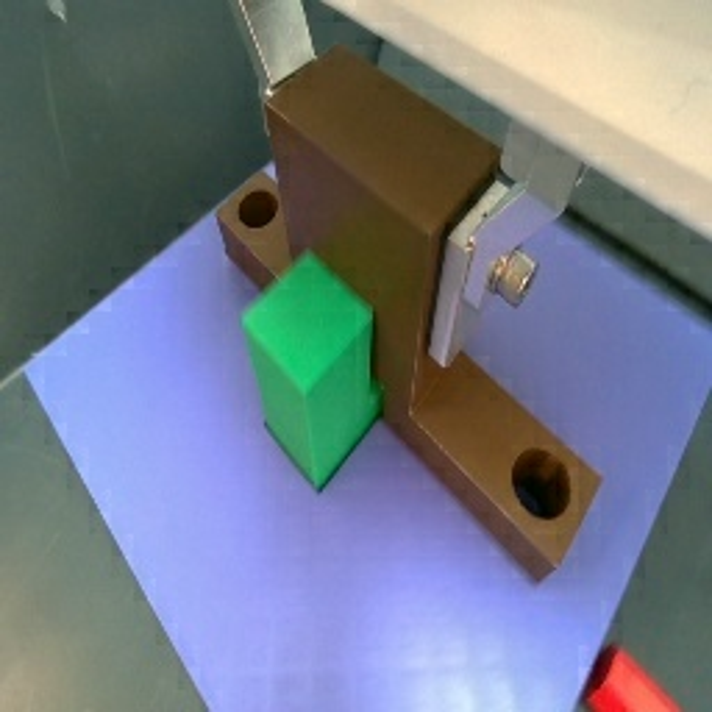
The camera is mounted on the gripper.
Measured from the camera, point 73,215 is 10.0 inches away.
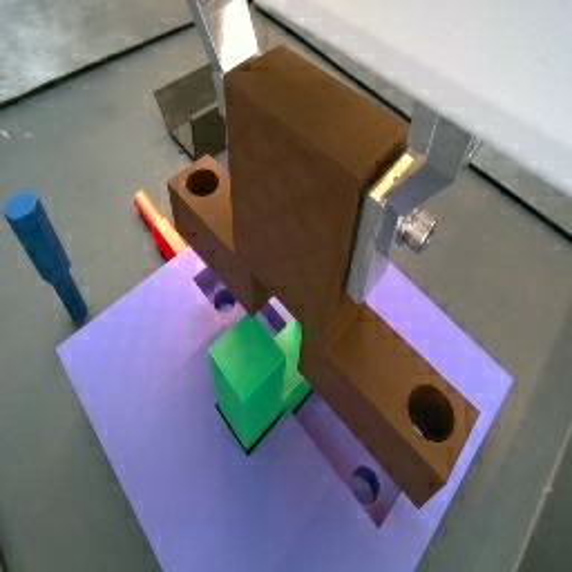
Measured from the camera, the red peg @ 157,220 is 13.7 inches away.
